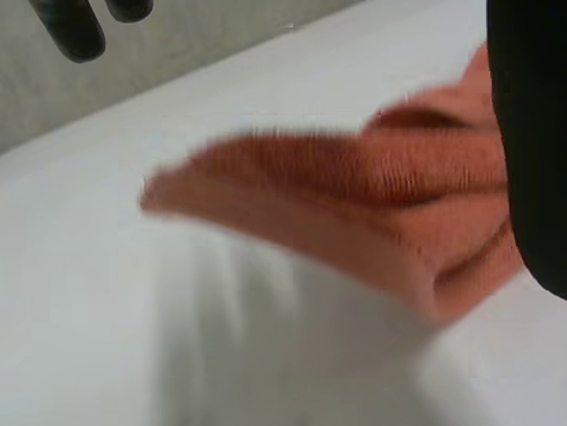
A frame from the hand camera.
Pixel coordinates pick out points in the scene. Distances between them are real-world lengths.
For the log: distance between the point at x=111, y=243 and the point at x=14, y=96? The point at x=14, y=96 lies at a distance from the point at x=111, y=243 of about 41.8 cm.
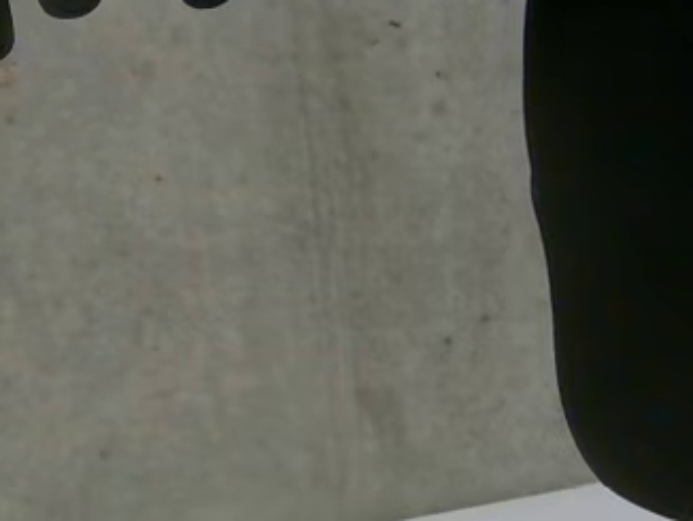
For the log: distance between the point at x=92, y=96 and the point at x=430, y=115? The point at x=430, y=115 lies at a distance from the point at x=92, y=96 of about 28.3 cm.
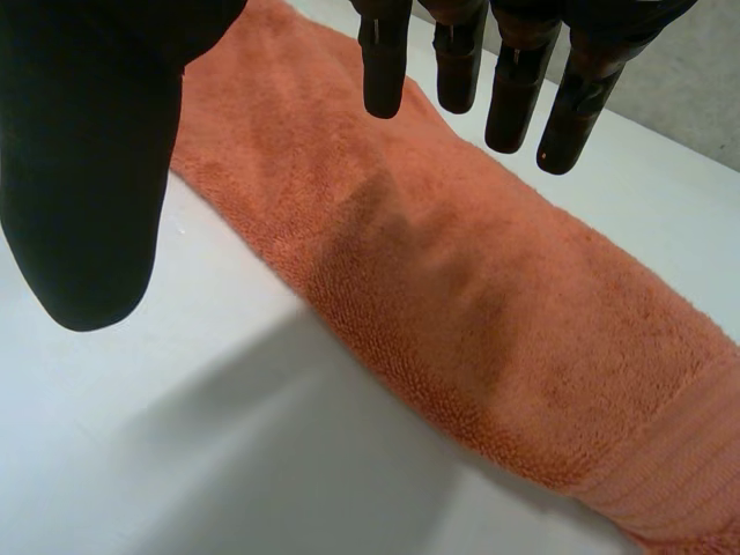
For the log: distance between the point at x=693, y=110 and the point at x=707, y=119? The point at x=707, y=119 lies at a distance from the point at x=693, y=110 of about 2.0 cm.
